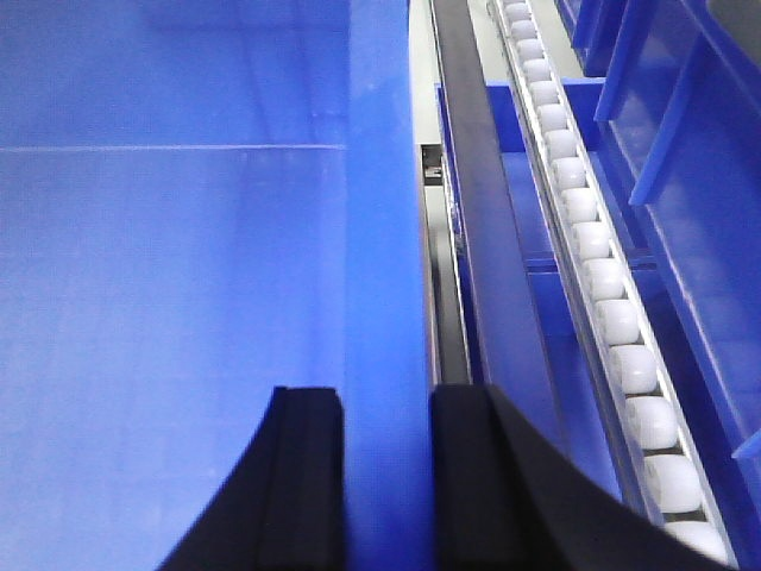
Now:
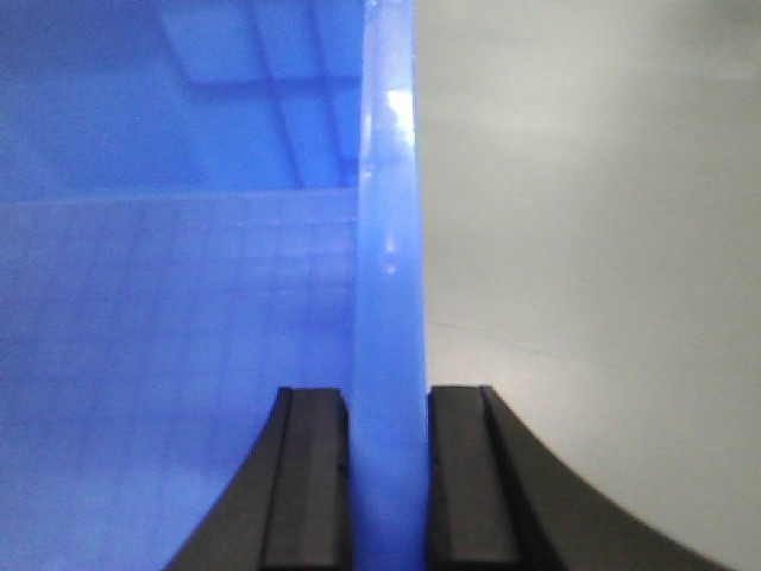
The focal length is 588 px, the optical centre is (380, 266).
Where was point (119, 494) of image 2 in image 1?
[54, 432]
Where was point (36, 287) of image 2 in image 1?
out of view
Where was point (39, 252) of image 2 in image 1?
out of view
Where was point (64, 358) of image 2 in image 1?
out of view
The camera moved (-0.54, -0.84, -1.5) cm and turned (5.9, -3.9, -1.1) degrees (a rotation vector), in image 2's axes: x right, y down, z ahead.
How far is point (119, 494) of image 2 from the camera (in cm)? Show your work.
In image 1: (54, 432)
Lens distortion: small
Without the rotation = (54, 432) rotated by (-5.9, 3.9, 1.1) degrees = (91, 486)
Parallax in x = 91 - 119 = -28 px
Pixels from centre = 91 - 380 = -289 px
Depth = (focal length × move right - pixels from centre × move ahead) / parallax = (588 × (-0.54) - (-289) × (-1.5)) / (-28) = (-317.52 - 433.5) / (-28) = -751.02 / (-28) = 26.8 cm
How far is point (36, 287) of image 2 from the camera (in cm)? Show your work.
In image 1: out of view, so can't triangulate
Estimated depth ≈ 32.8 cm
